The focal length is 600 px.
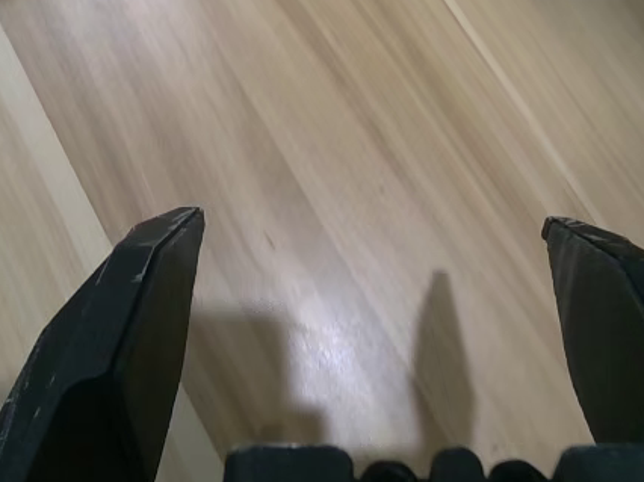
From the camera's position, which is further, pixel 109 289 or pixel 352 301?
pixel 352 301

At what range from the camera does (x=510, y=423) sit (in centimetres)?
17.2

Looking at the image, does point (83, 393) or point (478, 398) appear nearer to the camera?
point (83, 393)

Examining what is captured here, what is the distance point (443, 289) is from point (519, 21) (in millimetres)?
102

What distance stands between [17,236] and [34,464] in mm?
117

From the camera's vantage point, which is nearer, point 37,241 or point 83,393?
point 83,393

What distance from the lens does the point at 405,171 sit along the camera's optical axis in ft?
0.61

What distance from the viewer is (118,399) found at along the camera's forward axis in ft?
0.27

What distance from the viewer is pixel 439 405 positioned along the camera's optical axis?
17.1cm

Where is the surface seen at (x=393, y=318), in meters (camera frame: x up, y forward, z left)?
(-0.022, 0.175, -0.021)

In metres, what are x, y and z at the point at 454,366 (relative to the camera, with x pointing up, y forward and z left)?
(-0.036, 0.174, -0.038)

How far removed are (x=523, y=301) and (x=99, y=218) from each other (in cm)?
12.8

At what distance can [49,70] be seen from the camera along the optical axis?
18.1 centimetres

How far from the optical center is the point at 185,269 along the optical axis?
0.375ft

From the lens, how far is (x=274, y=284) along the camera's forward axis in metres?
0.17

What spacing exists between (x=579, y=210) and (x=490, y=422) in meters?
0.07

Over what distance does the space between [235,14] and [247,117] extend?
38mm

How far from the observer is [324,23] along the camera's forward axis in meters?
0.20

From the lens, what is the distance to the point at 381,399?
17.0 cm

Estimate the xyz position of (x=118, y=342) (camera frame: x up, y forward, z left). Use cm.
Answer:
(-1.4, 8.3, 2.8)

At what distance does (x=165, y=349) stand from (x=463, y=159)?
12.3cm
